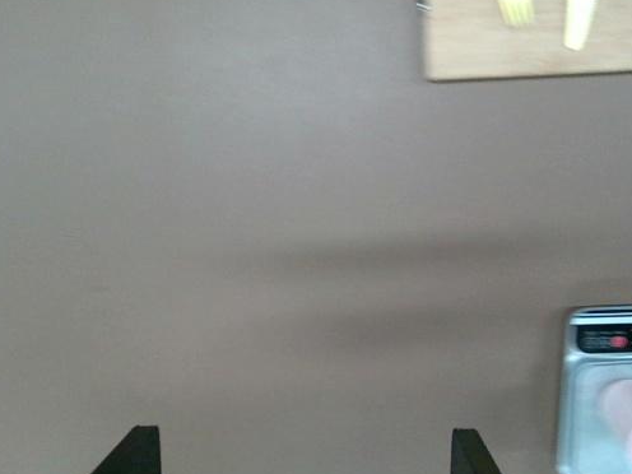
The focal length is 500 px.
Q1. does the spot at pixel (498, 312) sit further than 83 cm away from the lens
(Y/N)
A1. N

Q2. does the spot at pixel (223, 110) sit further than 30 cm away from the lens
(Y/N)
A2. Y

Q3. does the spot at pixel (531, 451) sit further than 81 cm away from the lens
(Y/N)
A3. N

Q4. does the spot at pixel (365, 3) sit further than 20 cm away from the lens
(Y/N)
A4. Y

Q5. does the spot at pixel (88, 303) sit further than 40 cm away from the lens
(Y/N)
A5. Y

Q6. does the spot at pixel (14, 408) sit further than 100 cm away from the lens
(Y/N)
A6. N

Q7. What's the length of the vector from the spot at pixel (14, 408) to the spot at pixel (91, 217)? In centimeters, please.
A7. 25.3

